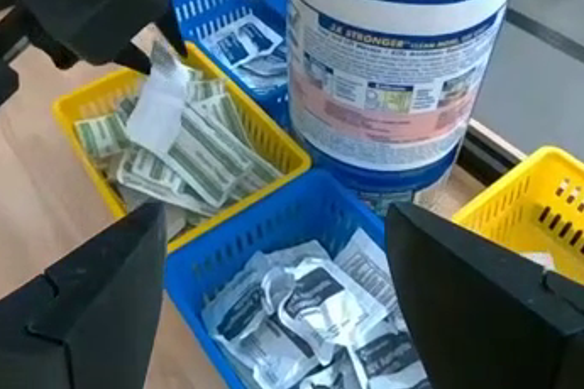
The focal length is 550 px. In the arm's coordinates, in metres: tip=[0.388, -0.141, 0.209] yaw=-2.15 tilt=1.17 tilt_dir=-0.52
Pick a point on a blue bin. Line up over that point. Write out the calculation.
Blue bin: at (314, 210)
Spot straight below the gripper: below the image
Offset right in the image ≈ 0.016 m
Offset up in the image ≈ 0.137 m
Image right, in the arm's axes = (cos(yaw), sin(yaw)) = (cos(-2.15), sin(-2.15)) = (-0.547, -0.837)
Image up, in the arm's axes = (-sin(yaw), cos(yaw)) = (0.837, -0.547)
Move = offset right × image right + offset up × image up = 0.016 × (-0.547, -0.837) + 0.137 × (0.837, -0.547) = (0.106, -0.088) m
New position = tip + move = (0.388, -0.141) + (0.106, -0.088) = (0.494, -0.229) m
Distance to move = √(0.106² + (-0.088)²) = 0.138 m
Already lined up (within 0.02 m)? 0.138 ≥ 0.02, so no
